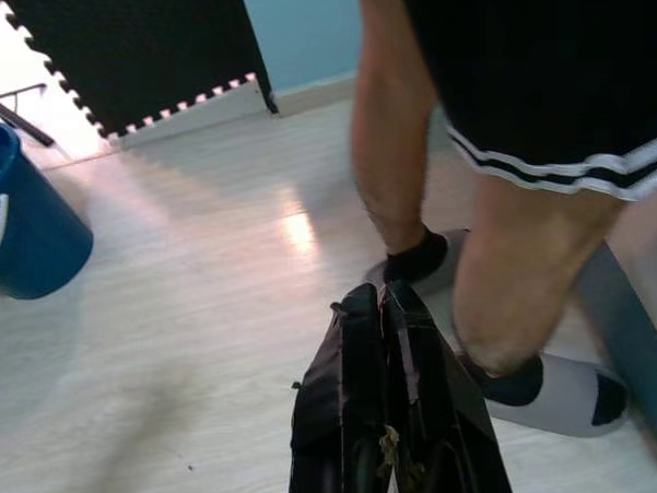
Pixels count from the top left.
**How far from the camera would you say the point at (230, 483) is in m? Roughly is fine. Just the number.**
0.68

**Quick check: how far is the point at (230, 483) from the point at (85, 145) in m? Roughly is fine. Just the number.**
0.95

**What's the depth of the point at (597, 446) in this frame in m? Roughly is fine. Just the number.**
0.61

**How much more distant than the point at (531, 323) is the point at (344, 282) in m? Roughly is fine. Just the number.**
0.40

**Is the point at (572, 452) nearer to the point the photo was taken from than the point at (85, 145)?**
yes

**Compute the norm of the vector from the point at (344, 282) to the point at (614, 464). [m] Roughly is fine. Just the number.**
0.47

**the depth at the point at (614, 464) in m? Roughly is fine. Just the number.**
0.60

